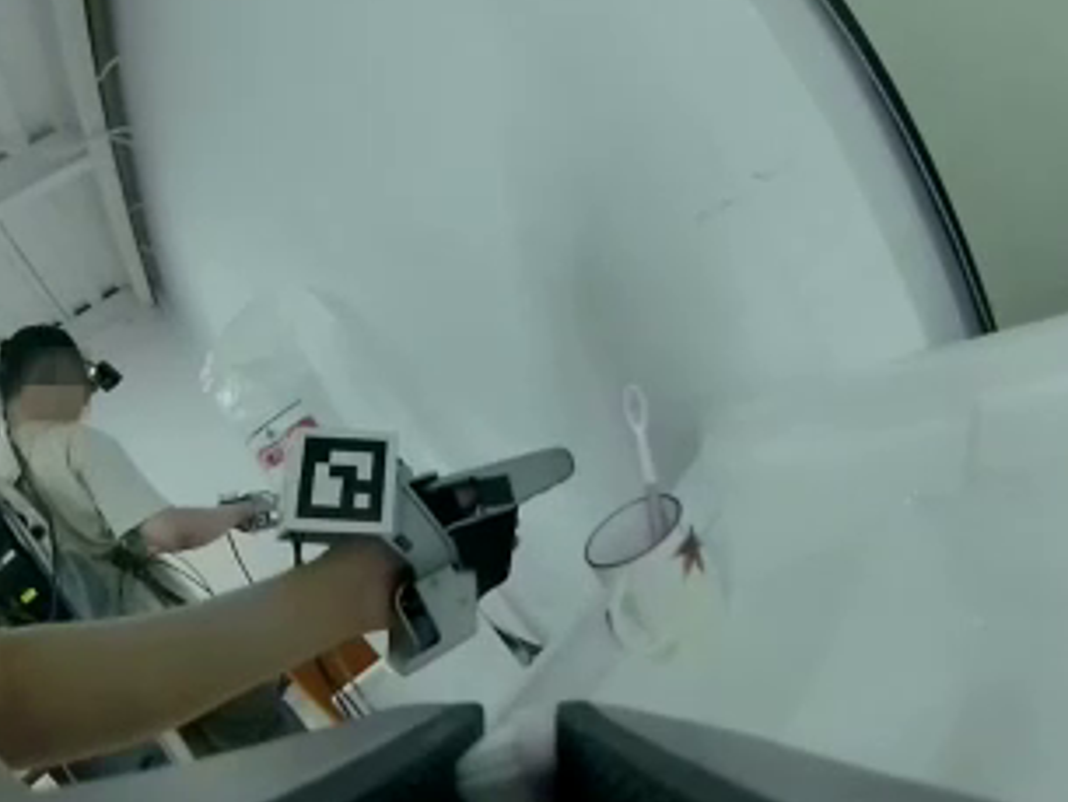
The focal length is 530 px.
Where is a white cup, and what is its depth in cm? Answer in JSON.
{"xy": [649, 558], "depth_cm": 32.6}
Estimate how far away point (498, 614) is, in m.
1.76
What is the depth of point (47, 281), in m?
2.60
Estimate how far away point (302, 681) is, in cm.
169.7
